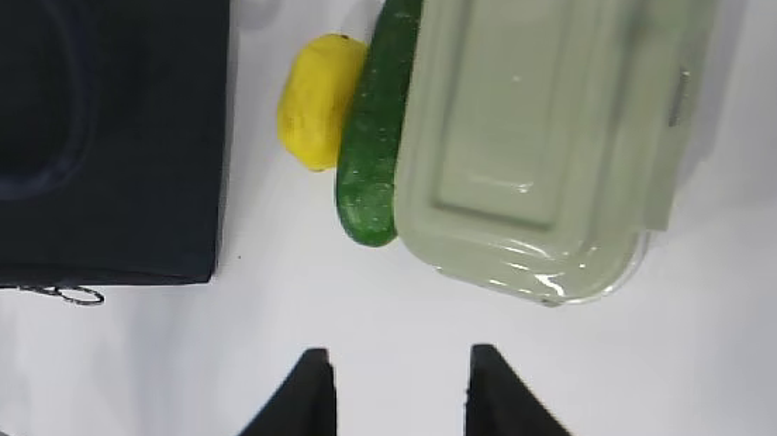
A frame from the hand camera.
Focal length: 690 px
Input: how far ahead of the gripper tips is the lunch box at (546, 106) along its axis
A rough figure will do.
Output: about 13 cm
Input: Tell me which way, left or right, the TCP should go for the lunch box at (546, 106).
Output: right
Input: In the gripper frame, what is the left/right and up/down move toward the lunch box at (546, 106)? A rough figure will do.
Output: right: 5 cm and up: 2 cm
